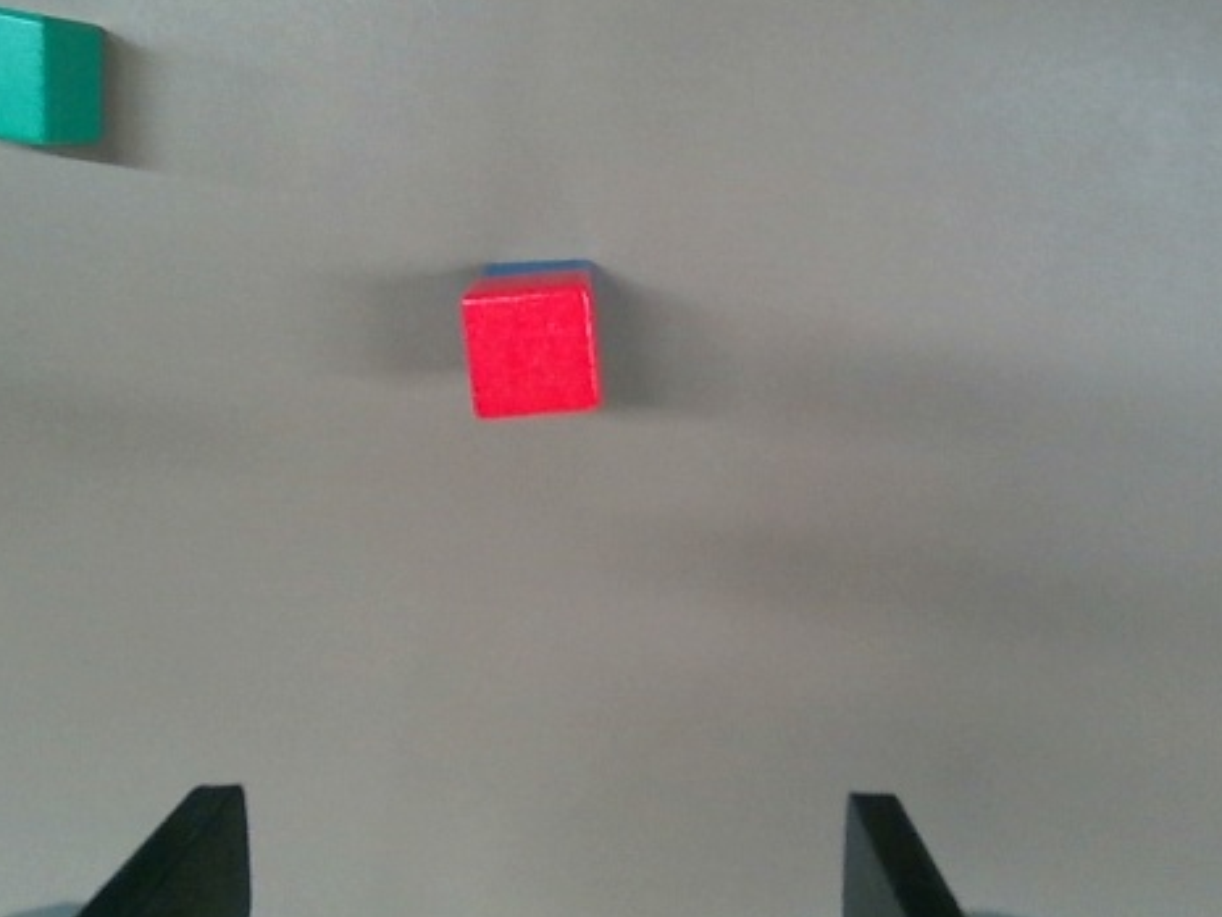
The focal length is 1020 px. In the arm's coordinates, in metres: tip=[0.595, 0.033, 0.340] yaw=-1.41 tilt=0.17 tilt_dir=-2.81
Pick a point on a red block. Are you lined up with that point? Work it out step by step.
Red block: pixel (534, 350)
Going straight down, the gripper lands at: (574, 376)
Error right in the picture ≈ -0.014 m
Error up in the picture ≈ 0.030 m
Picture right, in the arm's axes = (cos(yaw), sin(yaw)) = (cos(-1.41), sin(-1.41)) = (0.160, -0.987)
Picture up, in the arm's axes = (-sin(yaw), cos(yaw)) = (0.987, 0.160)
Move = error right * picture right + error up * picture up = -0.014 * (0.160, -0.987) + 0.030 * (0.987, 0.160) = (0.027, 0.019) m
Target = tip + move = (0.595, 0.033) + (0.027, 0.019) = (0.622, 0.052) m
Length of the move = sqrt(0.027^2 + 0.019^2) = 0.033 m
Lined up (within 0.02 m)? 0.033 >= 0.02, so no
